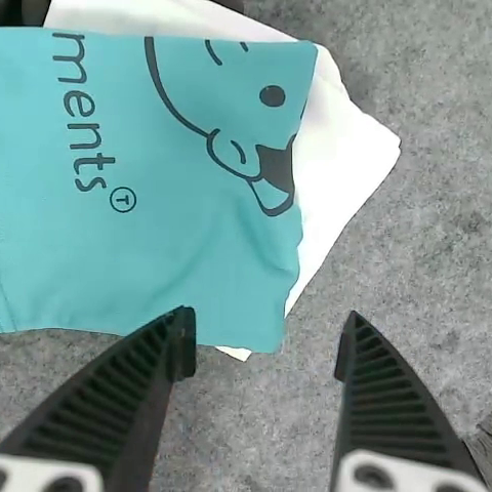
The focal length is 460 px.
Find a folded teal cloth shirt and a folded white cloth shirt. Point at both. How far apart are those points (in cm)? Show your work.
Folded teal cloth shirt: at (117, 174), depth ≈ 20.3 cm
Folded white cloth shirt: at (341, 154), depth ≈ 20.5 cm
Difference in the image plane ≈ 9.9 cm
Depth difference = 20.5 - 20.3 = 0.2 cm
Straight-line distance = √(difference in the image plane² + depth difference²) = √(9.9² + 0.2²) = 9.9 cm
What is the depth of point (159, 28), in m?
0.205
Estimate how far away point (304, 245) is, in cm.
21.5
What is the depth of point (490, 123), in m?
0.250
